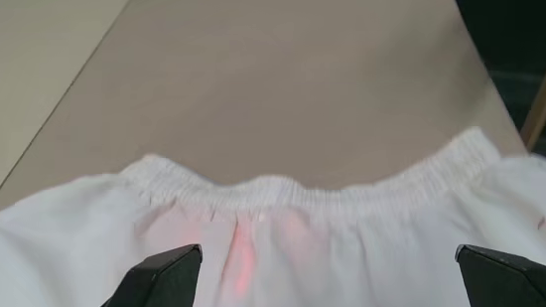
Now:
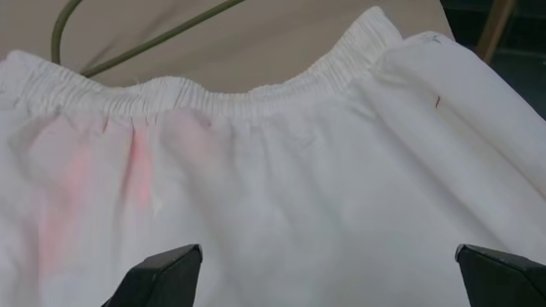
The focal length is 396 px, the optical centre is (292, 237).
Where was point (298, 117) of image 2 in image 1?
[392, 220]
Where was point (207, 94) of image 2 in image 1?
[306, 192]
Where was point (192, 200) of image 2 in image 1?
[293, 294]
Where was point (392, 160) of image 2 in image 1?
hidden
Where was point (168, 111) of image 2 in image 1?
[270, 206]
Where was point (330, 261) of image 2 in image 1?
out of view
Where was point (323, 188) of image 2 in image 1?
[419, 292]
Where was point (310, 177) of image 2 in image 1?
[406, 280]
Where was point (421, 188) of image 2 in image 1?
hidden
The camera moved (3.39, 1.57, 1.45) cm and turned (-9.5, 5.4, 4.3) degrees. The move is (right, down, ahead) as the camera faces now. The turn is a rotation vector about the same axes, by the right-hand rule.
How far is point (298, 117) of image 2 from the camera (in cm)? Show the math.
In image 1: (392, 220)
Lens distortion: small
Corrected for the turn = (392, 220) rotated by (9.5, -5.4, -4.3) degrees = (351, 148)
Disparity in x = 351 - 298 = 53 px
Pixels from centre = 351 - 292 = 59 px
Depth = (focal length · move right - pixels from centre · move ahead) / disparity = (396 · 3.39 - 59 · 1.45) / 53 = (1342.44 - 85.55) / 53 = 1256.89 / 53 = 23.7 cm
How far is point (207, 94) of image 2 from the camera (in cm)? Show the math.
In image 1: (306, 192)
Lens distortion: small
Corrected for the turn = (306, 192) rotated by (9.5, -5.4, -4.3) degrees = (262, 124)
Disparity in x = 262 - 207 = 55 px
Pixels from centre = 262 - 292 = -30 px
Depth = (focal length · move right - pixels from centre · move ahead) / disparity = (396 · 3.39 - (-30) · 1.45) / 55 = (1342.44 - (-43.5)) / 55 = 1385.94 / 55 = 25.2 cm
